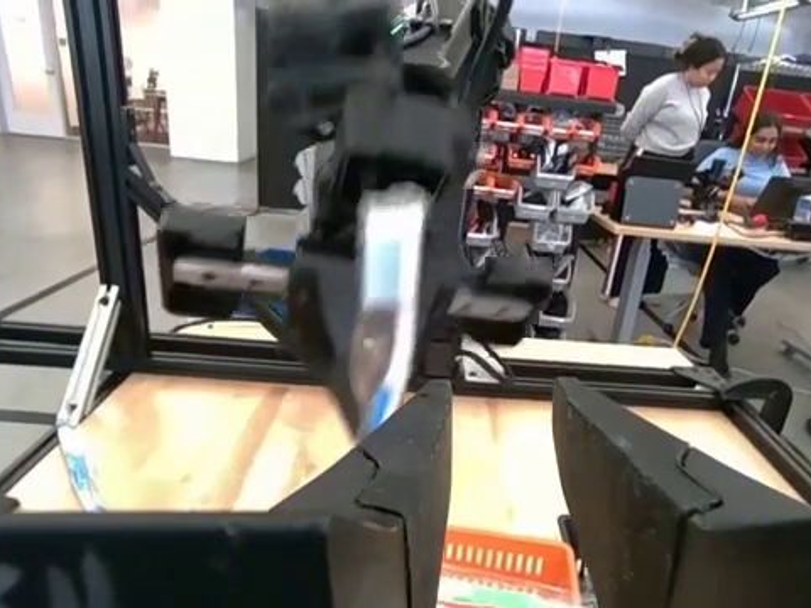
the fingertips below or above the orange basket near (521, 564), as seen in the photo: above
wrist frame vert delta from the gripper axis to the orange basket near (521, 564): 24.5 centimeters down
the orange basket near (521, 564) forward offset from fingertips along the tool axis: 19.4 centimeters
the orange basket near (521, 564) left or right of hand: right
